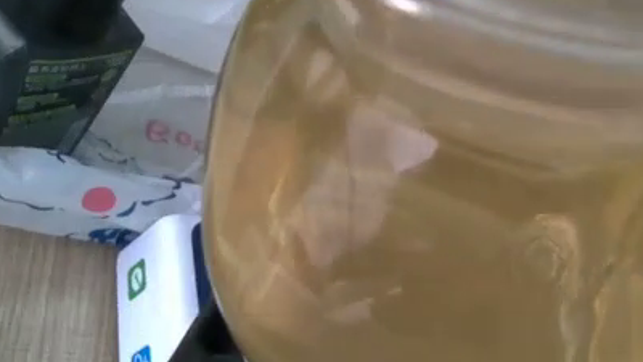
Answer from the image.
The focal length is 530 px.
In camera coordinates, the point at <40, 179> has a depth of 25 centimeters.
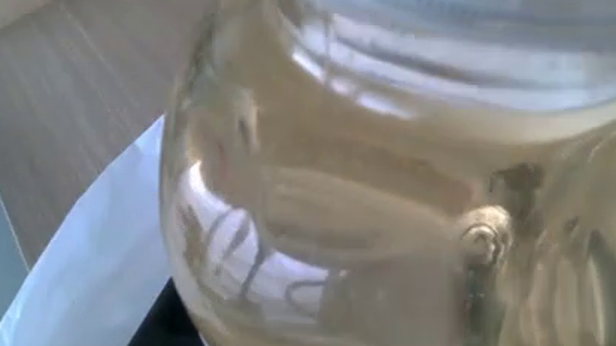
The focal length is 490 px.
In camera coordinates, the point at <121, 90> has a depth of 48 centimeters.
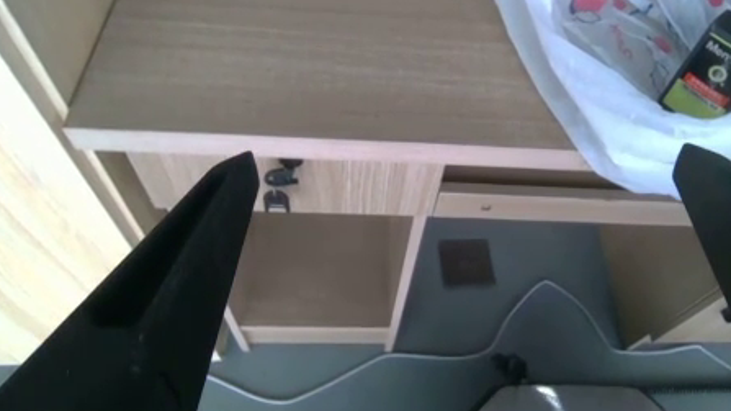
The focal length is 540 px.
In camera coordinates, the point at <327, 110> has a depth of 47 centimeters.
